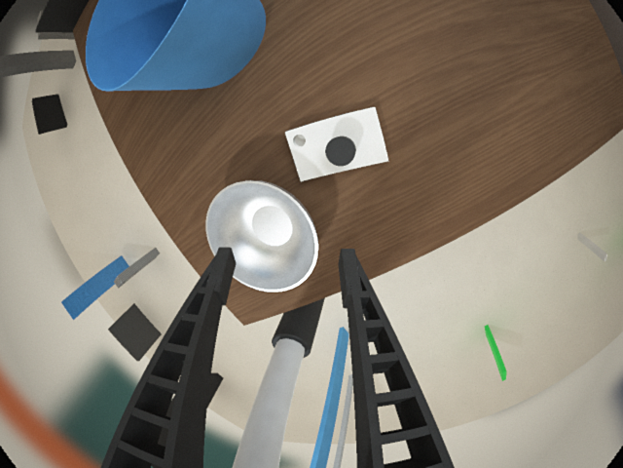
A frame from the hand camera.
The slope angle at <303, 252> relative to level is 48 deg.
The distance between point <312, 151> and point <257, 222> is 148mm.
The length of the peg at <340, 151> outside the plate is 26mm.
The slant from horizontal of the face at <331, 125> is 0 deg.
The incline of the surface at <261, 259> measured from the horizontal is 43 deg.
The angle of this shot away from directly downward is 28 deg.
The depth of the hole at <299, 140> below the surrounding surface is 11mm.
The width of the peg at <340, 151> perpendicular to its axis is 36mm.
